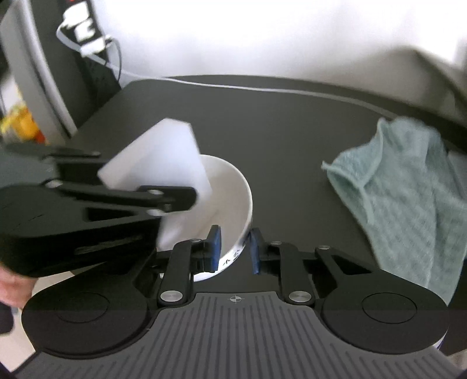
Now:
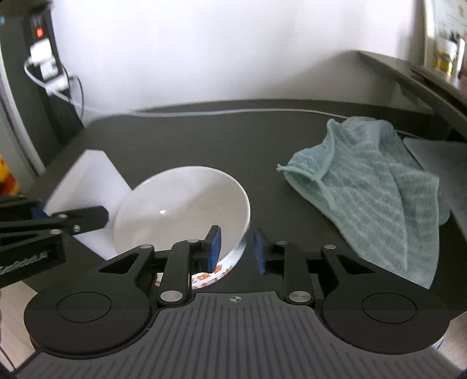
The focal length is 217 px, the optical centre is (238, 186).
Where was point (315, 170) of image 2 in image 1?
[360, 176]
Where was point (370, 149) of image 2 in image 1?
[417, 162]
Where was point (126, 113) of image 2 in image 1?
[166, 79]
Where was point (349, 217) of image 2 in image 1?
[384, 233]
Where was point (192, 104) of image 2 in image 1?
[237, 76]
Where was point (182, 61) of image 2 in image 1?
[229, 31]
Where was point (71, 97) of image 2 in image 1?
[108, 60]
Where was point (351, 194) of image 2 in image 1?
[390, 208]
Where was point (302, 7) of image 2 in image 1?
out of view
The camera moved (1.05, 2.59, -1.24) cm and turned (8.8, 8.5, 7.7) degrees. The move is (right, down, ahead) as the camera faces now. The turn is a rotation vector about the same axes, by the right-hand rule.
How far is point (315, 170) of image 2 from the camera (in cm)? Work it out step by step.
Same point in image 1: (360, 176)
Lens distortion: too large to triangulate
Estimated depth ≈ 24.5 cm
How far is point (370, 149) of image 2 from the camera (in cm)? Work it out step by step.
Same point in image 1: (417, 162)
Lens distortion: too large to triangulate
Estimated depth ≈ 25.2 cm
